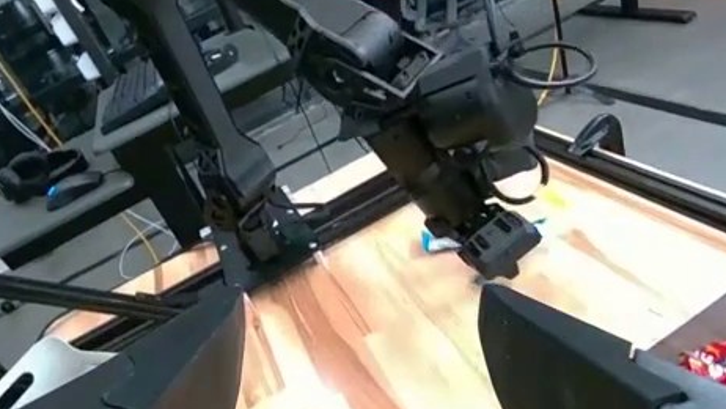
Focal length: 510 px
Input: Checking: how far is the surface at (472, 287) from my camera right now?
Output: It's roughly 20.3 in from the lens.
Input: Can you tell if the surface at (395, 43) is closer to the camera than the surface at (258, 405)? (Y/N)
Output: Y
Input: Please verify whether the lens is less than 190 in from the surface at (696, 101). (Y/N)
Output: Y
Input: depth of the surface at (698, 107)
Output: It's 84.0 in away.
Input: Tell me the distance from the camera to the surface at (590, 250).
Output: The depth is 19.9 in.
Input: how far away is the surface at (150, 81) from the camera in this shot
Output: It's roughly 42.5 in from the lens.
